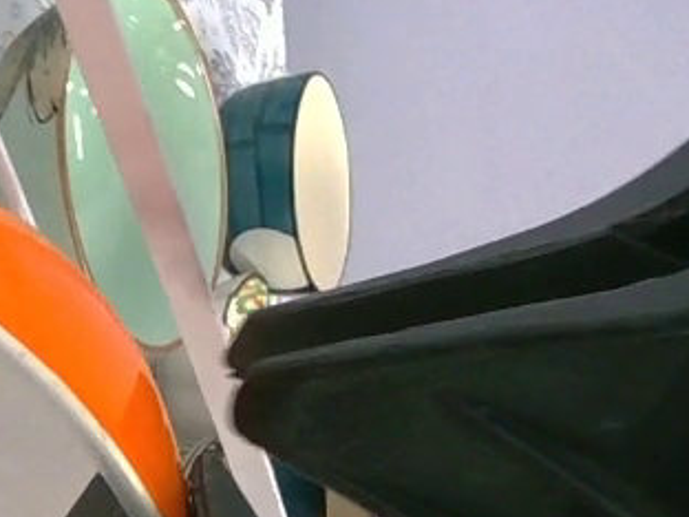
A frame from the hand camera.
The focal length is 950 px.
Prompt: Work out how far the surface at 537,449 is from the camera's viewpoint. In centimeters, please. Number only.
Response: 16.2

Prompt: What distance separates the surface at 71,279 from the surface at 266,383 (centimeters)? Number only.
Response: 5.0

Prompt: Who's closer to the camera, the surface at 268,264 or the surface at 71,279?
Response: surface at 71,279

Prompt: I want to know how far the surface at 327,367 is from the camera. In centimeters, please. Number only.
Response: 15.9

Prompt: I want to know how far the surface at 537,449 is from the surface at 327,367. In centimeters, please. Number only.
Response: 3.7

